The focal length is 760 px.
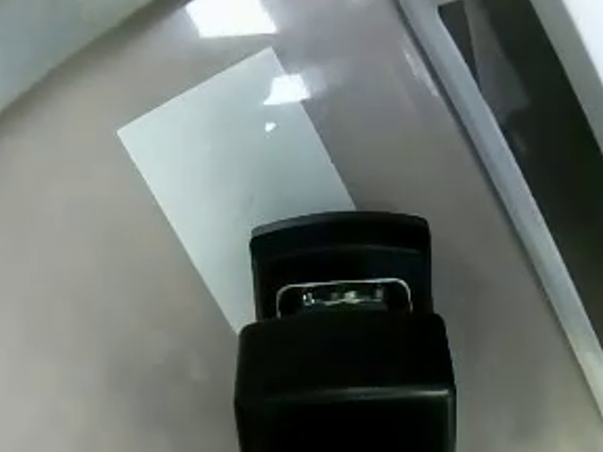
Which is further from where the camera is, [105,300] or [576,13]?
[105,300]

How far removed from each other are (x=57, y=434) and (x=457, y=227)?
103 mm

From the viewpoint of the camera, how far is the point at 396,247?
0.12 metres

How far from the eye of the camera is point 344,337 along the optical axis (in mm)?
102

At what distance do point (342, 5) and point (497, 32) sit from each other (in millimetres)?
51

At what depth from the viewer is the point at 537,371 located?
0.17 m

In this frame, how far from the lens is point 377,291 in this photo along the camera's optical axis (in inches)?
4.84

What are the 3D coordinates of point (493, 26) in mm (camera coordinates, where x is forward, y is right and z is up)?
(106, 28, 30)

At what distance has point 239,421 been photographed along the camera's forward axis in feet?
0.31

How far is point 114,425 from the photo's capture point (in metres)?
0.17

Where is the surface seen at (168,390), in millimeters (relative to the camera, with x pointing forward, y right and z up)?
(166, -30, -37)

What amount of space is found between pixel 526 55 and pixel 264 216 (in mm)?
73

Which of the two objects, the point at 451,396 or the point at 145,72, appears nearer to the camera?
the point at 451,396

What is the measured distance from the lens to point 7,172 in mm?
154

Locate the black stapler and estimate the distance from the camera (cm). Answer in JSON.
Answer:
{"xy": [348, 421], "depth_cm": 9.5}

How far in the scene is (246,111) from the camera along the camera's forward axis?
0.15 m
